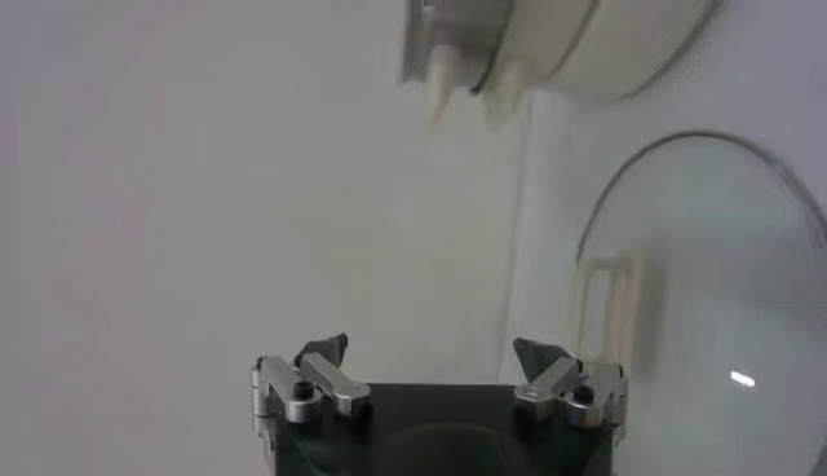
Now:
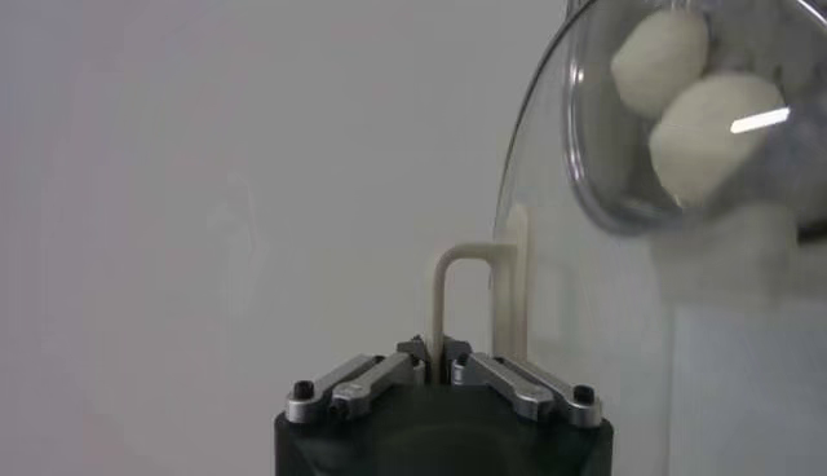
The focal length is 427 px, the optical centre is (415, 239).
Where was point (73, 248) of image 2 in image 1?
[29, 121]
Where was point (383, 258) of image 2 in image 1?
[292, 138]
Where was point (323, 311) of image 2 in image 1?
[244, 179]
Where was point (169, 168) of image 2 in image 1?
[110, 55]
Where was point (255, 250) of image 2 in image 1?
[187, 128]
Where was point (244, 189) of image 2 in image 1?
[176, 76]
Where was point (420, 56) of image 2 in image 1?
out of view
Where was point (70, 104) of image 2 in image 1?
out of view
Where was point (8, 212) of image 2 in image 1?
out of view
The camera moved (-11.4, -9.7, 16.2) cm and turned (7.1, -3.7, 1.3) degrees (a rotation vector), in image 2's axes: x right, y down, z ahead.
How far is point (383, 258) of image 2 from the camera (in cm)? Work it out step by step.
Match in image 1: (292, 138)
Lens distortion: small
Corrected for the turn = (292, 138) rotated by (-7.1, 3.7, -1.3) degrees = (322, 196)
Shift in y = 196 − 258 = -62 px
Pixels from centre = 196 − 239 = -43 px
Depth = (focal length × move down − pixels from centre × move ahead) ÷ shift = (427 × (-9.7) − (-43) × 16.2) ÷ (-62) = (-4141.9 − (-696.6)) ÷ (-62) = -3445.3 ÷ (-62) = 55.6 cm
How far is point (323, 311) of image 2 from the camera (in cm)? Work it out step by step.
Match in image 1: (244, 179)
Lens distortion: small
Corrected for the turn = (244, 179) rotated by (-7.1, 3.7, -1.3) degrees = (276, 237)
Shift in y = 237 − 311 = -74 px
Pixels from centre = 237 − 239 = -2 px
Depth = (focal length × move down − pixels from centre × move ahead) ÷ shift = (427 × (-9.7) − (-2) × 16.2) ÷ (-74) = (-4141.9 − (-32.4)) ÷ (-74) = -4109.5 ÷ (-74) = 55.5 cm
